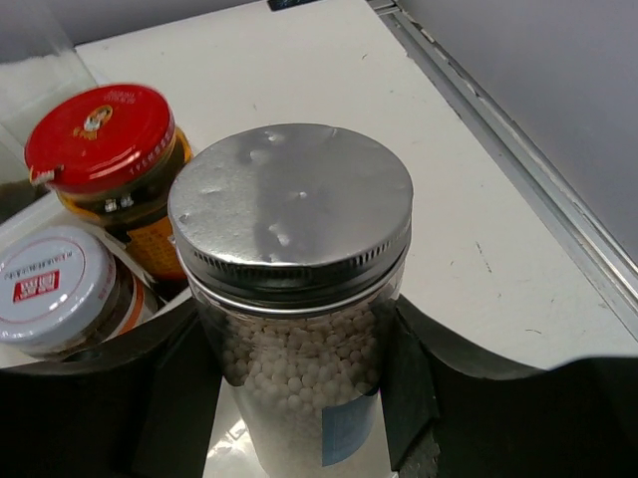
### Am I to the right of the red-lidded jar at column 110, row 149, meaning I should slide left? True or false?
true

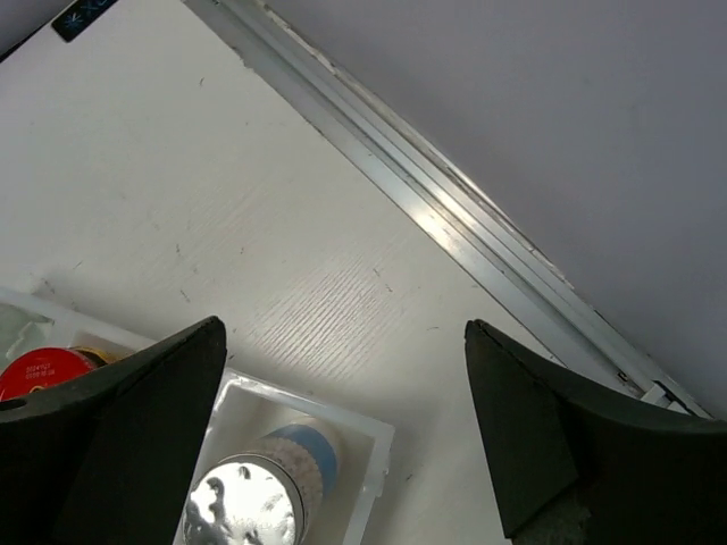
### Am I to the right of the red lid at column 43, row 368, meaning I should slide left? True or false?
true

